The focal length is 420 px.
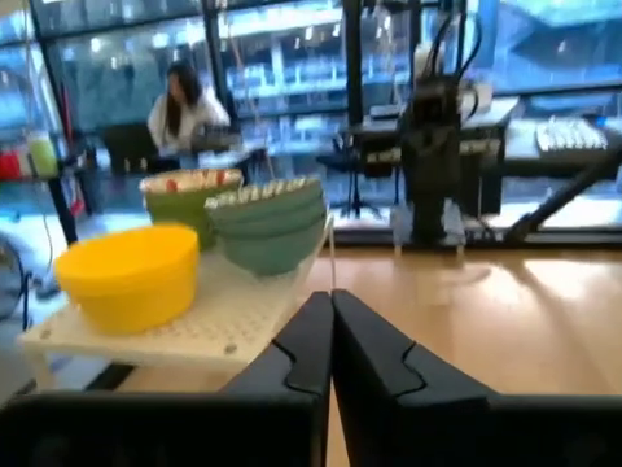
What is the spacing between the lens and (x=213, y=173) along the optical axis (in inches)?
20.84

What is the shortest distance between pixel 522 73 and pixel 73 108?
135.66 inches

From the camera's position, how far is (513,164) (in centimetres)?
108.2

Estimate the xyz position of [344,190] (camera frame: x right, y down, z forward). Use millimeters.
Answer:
(249, -333, 3253)

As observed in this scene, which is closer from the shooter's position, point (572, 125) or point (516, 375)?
point (516, 375)

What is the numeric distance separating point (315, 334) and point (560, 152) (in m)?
1.157

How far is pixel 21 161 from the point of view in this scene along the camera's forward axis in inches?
85.06

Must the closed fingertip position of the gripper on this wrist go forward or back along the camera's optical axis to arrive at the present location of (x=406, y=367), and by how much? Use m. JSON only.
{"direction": "back", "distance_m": 0.045}

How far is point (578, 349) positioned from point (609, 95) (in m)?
3.054

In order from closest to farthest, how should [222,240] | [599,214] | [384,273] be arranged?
[222,240] → [384,273] → [599,214]

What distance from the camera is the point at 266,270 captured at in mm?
396

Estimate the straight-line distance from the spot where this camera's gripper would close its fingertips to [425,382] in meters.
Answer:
0.050

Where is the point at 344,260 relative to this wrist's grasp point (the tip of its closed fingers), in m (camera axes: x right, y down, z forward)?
(0.053, 0.028, 0.654)

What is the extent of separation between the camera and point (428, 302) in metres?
0.606

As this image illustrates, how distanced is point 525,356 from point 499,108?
3.724ft

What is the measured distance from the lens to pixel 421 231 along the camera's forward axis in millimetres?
772

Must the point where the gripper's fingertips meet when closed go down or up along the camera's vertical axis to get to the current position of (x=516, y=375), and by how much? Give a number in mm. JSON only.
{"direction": "down", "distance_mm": 132}

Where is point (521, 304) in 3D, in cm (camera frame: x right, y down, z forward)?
(28.8, 9.7, 58.4)

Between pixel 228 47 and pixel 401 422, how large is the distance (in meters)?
3.429

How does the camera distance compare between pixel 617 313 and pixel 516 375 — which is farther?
pixel 617 313

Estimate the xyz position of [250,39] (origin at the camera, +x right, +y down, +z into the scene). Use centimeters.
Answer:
(-44.8, -142.8, 307.5)

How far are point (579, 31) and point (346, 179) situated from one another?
5.755ft

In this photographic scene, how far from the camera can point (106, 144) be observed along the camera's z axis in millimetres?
2232

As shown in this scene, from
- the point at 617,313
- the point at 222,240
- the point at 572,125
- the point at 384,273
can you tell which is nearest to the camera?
the point at 222,240

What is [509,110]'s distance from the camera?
1369mm

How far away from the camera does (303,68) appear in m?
3.095

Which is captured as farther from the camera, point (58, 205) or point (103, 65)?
point (103, 65)
